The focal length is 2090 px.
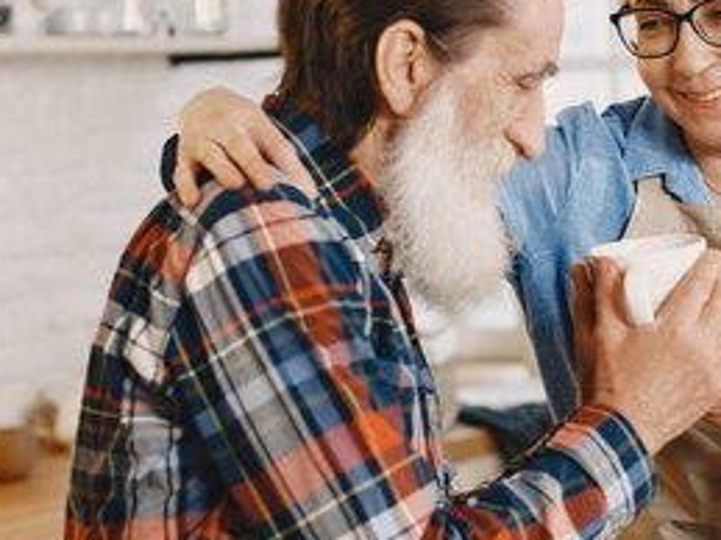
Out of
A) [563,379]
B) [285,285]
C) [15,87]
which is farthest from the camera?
[15,87]

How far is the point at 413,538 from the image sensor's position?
1703mm

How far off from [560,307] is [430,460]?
60 centimetres

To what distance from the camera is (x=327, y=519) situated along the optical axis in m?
1.69

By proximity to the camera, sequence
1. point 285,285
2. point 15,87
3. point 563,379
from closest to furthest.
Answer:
point 285,285
point 563,379
point 15,87

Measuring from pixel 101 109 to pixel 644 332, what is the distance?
2.45 metres

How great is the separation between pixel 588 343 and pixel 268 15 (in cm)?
283

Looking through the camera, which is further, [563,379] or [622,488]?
[563,379]

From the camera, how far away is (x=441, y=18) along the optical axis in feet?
6.22

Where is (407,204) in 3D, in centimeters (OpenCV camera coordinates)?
(4, -6, 191)

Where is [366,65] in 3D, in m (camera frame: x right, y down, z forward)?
(0.01, -0.19, 1.92)

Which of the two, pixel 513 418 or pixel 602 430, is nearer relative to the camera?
pixel 602 430

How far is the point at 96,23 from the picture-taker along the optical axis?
3.91 meters

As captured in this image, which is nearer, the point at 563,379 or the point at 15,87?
the point at 563,379

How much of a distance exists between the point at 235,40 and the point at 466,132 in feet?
7.23

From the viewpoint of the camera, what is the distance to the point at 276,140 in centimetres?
187

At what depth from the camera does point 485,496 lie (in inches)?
70.8

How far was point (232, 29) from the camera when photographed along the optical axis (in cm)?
459

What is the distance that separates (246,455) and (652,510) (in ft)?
2.61

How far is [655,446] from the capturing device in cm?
187

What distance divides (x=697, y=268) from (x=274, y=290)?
0.46 metres

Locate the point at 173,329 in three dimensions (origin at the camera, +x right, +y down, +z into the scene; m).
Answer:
(-0.15, 0.05, 1.74)

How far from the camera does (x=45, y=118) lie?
4.07m
